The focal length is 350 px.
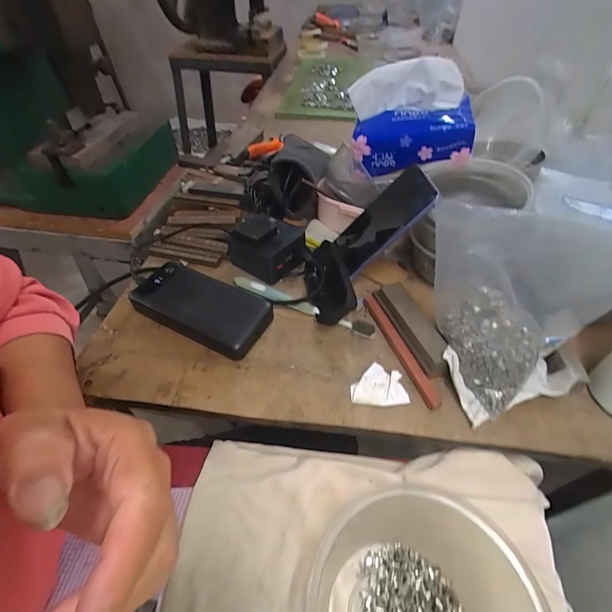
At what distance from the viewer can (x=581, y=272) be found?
1.035 feet

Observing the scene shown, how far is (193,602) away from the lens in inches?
10.04

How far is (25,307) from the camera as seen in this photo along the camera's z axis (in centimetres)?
27.7

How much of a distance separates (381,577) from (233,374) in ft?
0.694

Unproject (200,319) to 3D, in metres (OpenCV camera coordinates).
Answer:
(-0.113, 0.014, 0.377)

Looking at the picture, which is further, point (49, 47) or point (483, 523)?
point (49, 47)

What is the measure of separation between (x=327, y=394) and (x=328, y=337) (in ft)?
0.232

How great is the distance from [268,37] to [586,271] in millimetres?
1605

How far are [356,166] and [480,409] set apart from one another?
12.71 inches

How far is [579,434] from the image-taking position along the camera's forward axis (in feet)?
1.043

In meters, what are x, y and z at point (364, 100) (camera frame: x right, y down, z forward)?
(0.070, -0.245, 0.418)

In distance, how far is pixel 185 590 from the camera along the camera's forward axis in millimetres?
260

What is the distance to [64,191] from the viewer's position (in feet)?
1.941

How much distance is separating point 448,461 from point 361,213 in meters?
0.297

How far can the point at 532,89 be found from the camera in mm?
441

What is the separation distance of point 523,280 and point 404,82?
0.268m

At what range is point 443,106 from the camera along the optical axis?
42.4 cm

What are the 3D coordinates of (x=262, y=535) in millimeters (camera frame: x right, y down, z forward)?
(-35, 187, 284)

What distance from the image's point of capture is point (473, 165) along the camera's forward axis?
0.421m

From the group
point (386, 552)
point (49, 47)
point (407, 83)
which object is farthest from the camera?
point (49, 47)

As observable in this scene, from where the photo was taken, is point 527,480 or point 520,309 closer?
point 527,480

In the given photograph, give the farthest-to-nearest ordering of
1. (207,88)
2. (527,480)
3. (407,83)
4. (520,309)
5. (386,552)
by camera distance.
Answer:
(207,88), (407,83), (520,309), (527,480), (386,552)

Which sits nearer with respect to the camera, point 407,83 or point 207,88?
point 407,83
